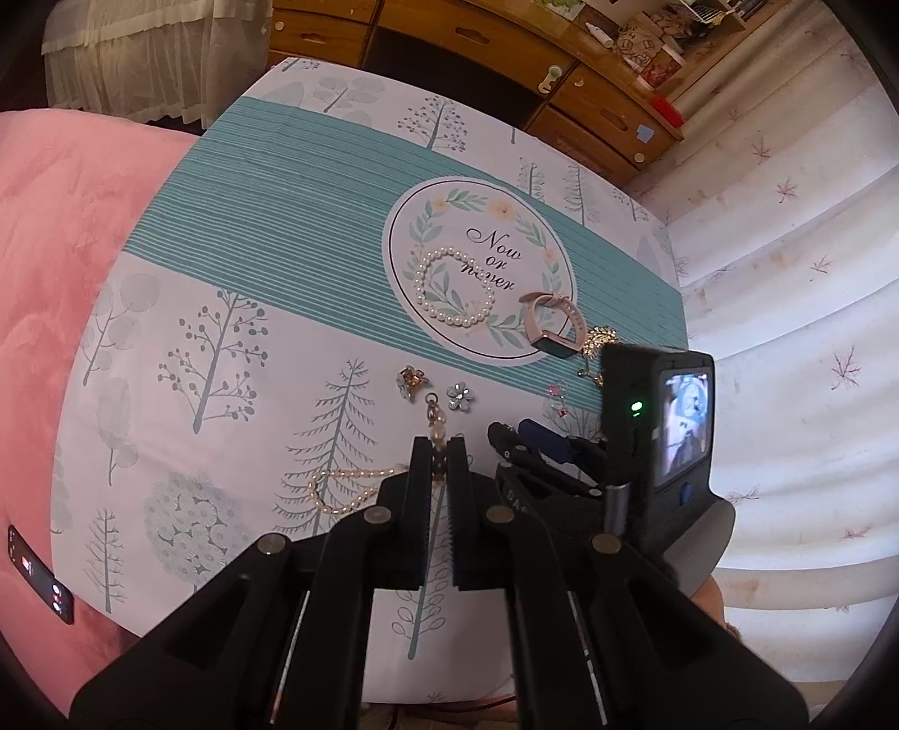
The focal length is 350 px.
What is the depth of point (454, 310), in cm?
28.7
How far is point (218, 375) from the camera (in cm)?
20.7
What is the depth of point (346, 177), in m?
0.29
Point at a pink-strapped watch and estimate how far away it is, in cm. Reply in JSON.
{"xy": [544, 341], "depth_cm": 29.2}
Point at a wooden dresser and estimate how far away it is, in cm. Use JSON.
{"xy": [582, 105], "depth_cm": 66.7}
